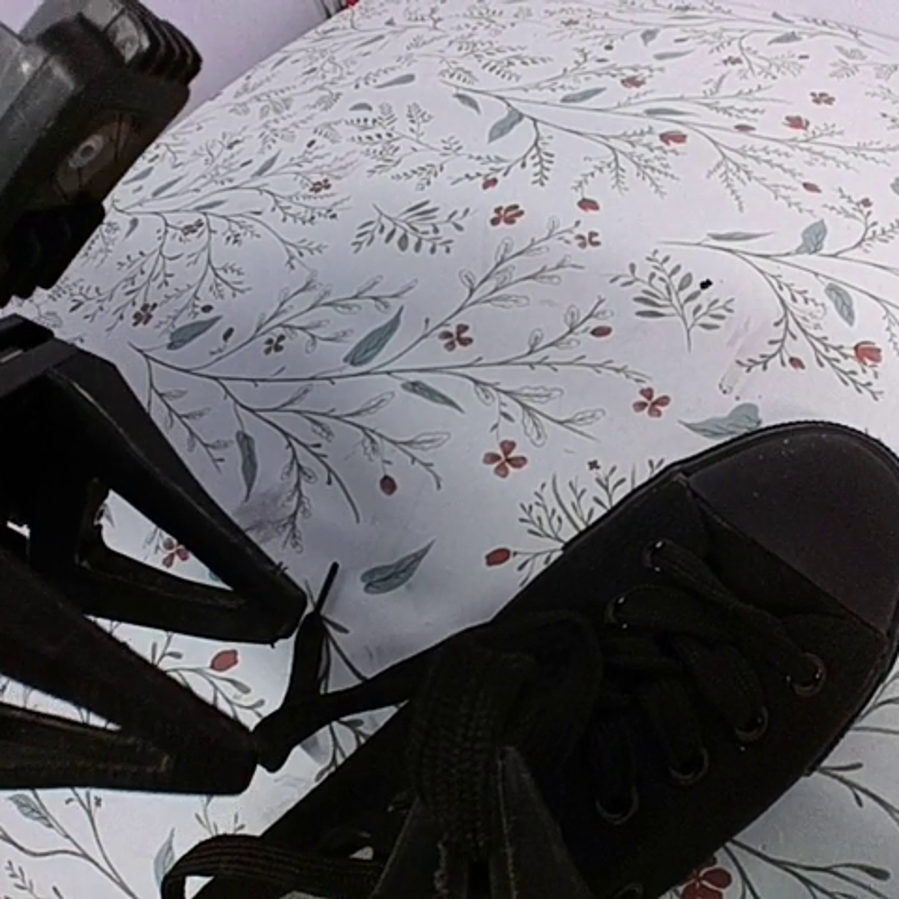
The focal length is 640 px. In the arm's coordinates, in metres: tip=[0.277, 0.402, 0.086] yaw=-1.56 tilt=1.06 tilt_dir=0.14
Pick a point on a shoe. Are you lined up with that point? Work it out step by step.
Shoe: at (748, 637)
Going straight down, the gripper lands at: (543, 795)
Gap right in the image ~ 0.052 m
Gap up in the image ~ 0.025 m
Image right, in the arm's axes = (cos(yaw), sin(yaw)) = (cos(-1.56), sin(-1.56)) = (0.011, -1.000)
Image up, in the arm's axes = (-sin(yaw), cos(yaw)) = (1.000, 0.011)
Move = gap right * image right + gap up * image up = 0.052 * (0.011, -1.000) + 0.025 * (1.000, 0.011) = (0.026, -0.052) m
Goal = tip + move = (0.277, 0.402) + (0.026, -0.052) = (0.303, 0.350) m
Length of the move = sqrt(0.026**2 + (-0.052)**2) = 0.058 m
Lined up (within 0.02 m)? 0.058 >= 0.02, so no
